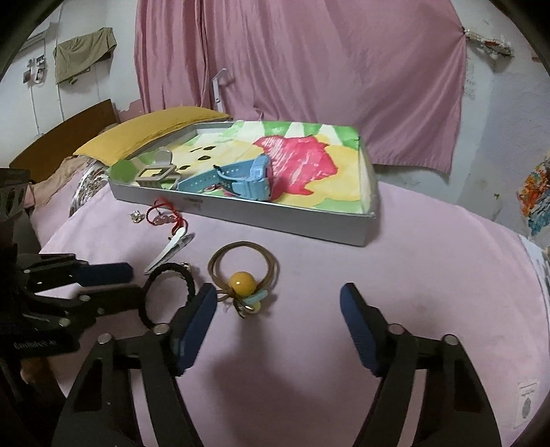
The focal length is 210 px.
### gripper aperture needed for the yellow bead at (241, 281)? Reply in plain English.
A grasp on the yellow bead at (241, 281) requires a jaw opening of about 1.5 cm.

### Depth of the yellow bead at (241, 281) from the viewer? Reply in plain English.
Along the camera's viewing axis, the yellow bead at (241, 281) is 13.3 cm out.

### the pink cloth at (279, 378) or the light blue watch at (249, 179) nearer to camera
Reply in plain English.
In the comparison between the pink cloth at (279, 378) and the light blue watch at (249, 179), the closer to the camera is the pink cloth.

